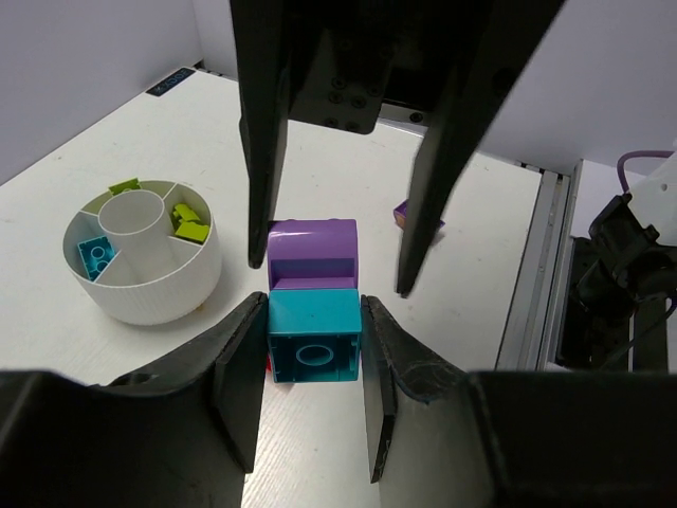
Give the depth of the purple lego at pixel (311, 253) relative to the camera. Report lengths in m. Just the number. 0.145
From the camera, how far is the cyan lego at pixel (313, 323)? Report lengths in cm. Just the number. 13.6
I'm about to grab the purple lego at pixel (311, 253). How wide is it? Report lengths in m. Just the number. 0.031
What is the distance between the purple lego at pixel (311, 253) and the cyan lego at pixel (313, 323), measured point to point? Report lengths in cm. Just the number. 2.5
